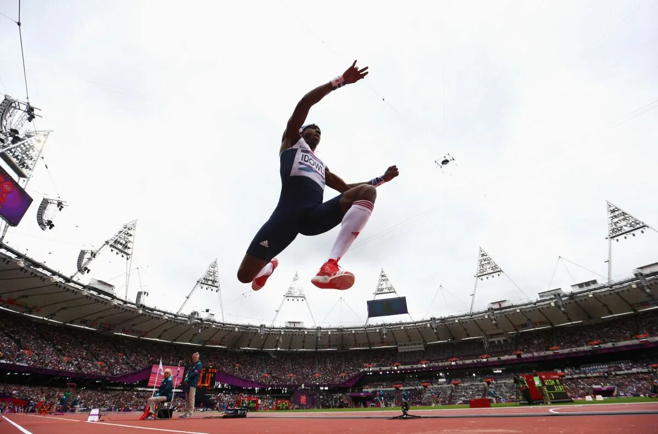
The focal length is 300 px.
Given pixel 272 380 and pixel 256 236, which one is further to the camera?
pixel 272 380

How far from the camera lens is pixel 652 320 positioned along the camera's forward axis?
2566 centimetres

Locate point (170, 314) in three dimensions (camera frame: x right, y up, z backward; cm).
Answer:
(-1505, -920, -2820)

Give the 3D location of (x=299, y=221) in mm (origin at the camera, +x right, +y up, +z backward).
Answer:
(-381, -63, -3793)

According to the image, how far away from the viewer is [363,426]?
339 centimetres

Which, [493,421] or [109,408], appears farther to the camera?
[109,408]

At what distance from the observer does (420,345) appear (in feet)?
120

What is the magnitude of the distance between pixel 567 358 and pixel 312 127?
33.6m

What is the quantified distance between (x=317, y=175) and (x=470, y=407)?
12.0m

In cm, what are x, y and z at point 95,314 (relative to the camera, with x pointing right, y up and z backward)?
(-2034, -851, -2594)

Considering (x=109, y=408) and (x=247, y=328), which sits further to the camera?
(x=247, y=328)

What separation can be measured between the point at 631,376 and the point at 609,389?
199 inches

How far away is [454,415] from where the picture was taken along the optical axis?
6.02m

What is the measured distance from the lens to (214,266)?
2750 cm

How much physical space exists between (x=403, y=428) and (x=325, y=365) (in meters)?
38.0

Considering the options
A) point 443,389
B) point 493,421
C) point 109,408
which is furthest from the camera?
point 443,389

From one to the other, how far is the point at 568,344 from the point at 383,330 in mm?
17662

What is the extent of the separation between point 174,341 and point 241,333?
722cm

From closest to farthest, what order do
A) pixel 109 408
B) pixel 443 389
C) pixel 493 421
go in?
pixel 493 421 < pixel 109 408 < pixel 443 389

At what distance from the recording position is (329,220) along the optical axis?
12.4 ft

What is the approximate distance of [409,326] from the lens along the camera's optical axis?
34469 millimetres

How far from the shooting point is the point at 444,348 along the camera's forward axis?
35250 millimetres

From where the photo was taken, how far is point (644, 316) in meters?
26.5
